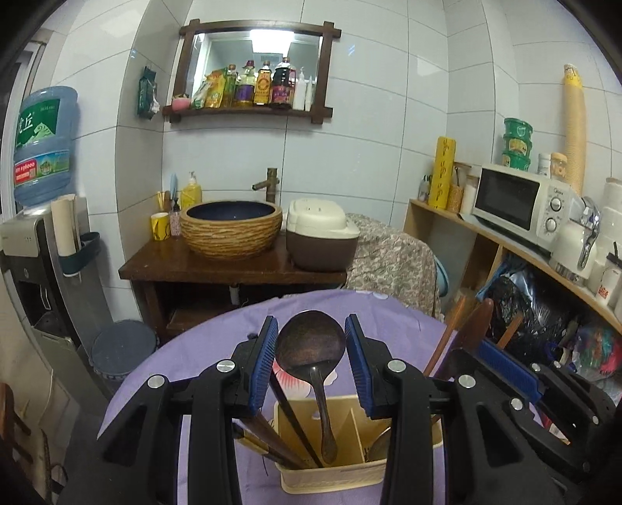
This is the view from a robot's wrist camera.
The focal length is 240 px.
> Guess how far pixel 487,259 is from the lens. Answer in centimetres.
It's about 89.3 centimetres away.
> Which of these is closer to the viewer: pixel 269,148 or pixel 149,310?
Pixel 149,310 is the nearer one.
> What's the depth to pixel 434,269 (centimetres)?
Around 84.9 centimetres.
